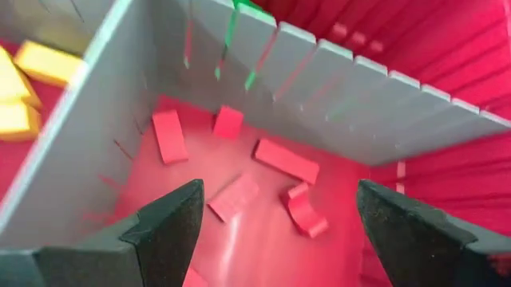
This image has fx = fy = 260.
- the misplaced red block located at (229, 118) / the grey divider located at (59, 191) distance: 209 mm
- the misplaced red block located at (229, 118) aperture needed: 32 mm
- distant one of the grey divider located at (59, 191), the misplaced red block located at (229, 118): the misplaced red block
